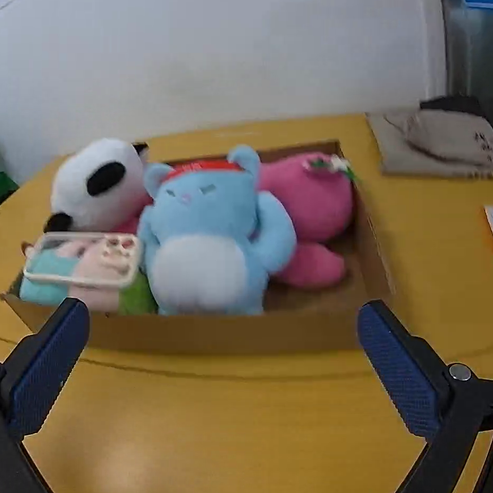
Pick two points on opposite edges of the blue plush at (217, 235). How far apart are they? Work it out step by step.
Actual size ≈ 16.0 cm
Edges: (144, 251), (290, 220)
Apparent size = √((290 - 144)² + (251 - 220)²) = 149 px
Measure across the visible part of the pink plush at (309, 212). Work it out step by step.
Actual size ≈ 16.4 cm
Edges: (299, 154), (323, 286)
Apparent size = √((323 - 299)² + (286 - 154)²) = 134 px
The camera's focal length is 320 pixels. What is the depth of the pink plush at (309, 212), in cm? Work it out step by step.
Distance = focal length · actual size / apparent size = 320 · 16.4 / 134 = 39.2 cm
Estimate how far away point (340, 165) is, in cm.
37.6
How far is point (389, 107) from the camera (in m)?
0.798
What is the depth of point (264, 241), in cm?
33.1
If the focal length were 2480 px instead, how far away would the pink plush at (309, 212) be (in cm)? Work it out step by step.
Distance = focal length · actual size / apparent size = 2480 · 16.4 / 134 = 303.5 cm
